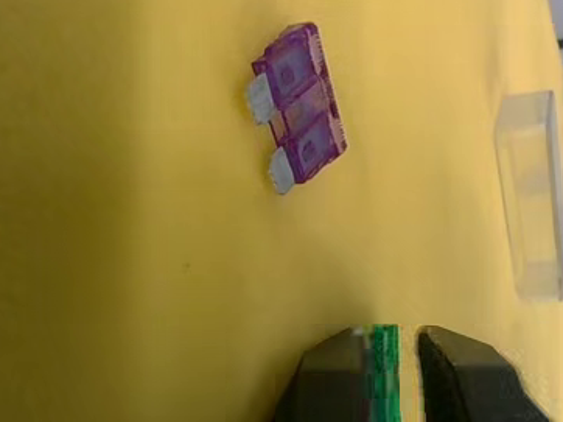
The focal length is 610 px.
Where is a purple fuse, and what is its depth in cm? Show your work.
Pixel: (288, 95)
Edge pixels: (276, 41), (311, 177)
Size in pixels = √((311 − 276)² + (177 − 41)²) = 140 px
Actual size ≈ 2.0 cm
Distance = focal length × actual size / size in pixels = 610 × 2.0 / 140 = 8.7 cm
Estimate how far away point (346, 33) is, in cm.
11.6
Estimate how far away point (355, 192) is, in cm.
11.8
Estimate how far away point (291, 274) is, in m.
0.10
